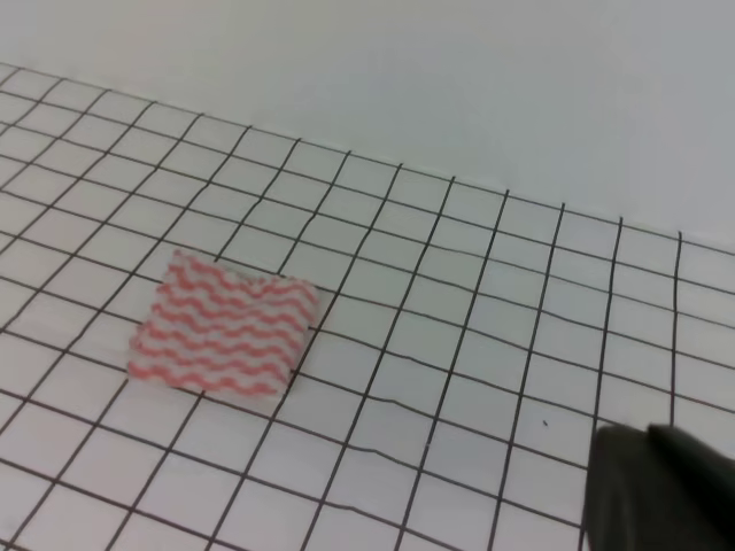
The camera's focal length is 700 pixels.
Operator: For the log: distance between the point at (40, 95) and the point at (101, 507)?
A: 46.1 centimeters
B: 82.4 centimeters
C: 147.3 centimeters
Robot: A
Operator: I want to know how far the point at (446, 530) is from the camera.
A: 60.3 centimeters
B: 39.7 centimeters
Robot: B
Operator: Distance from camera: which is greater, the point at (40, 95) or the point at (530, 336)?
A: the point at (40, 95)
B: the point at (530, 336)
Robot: A
